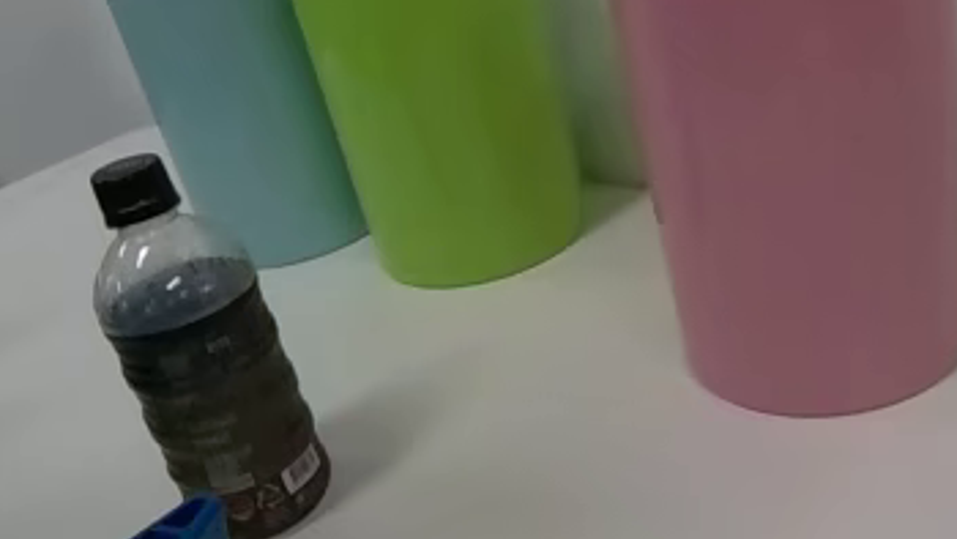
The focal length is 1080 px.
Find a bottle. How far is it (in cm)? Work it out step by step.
Location: (209, 357)
Edges: (116, 161), (283, 533)
Size in the image = √((283 - 116)² + (533 - 161)²) = 408 px
Actual size ≈ 18.7 cm
Distance from the camera = focal length × actual size / size in the image = 1080 × 18.7 / 408 = 49.5 cm
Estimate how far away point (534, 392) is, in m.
0.578
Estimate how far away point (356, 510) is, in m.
0.514
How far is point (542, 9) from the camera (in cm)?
69.4
